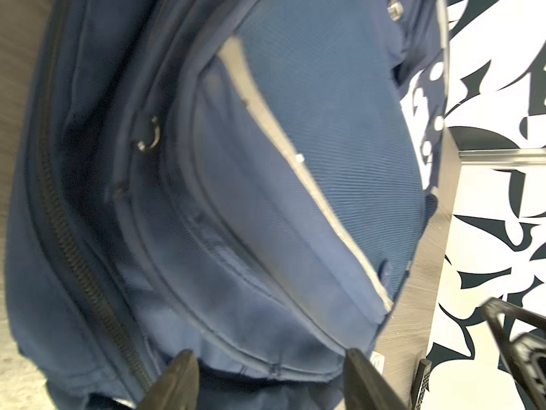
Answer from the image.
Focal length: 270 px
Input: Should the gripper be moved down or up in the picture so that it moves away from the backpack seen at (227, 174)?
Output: down
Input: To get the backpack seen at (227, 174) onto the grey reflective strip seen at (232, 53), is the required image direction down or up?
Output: up
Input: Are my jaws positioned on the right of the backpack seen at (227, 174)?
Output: yes
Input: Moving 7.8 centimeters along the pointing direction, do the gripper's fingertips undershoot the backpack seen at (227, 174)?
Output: no
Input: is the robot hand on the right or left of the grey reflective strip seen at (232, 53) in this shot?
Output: right
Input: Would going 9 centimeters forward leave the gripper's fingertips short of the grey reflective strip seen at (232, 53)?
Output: no
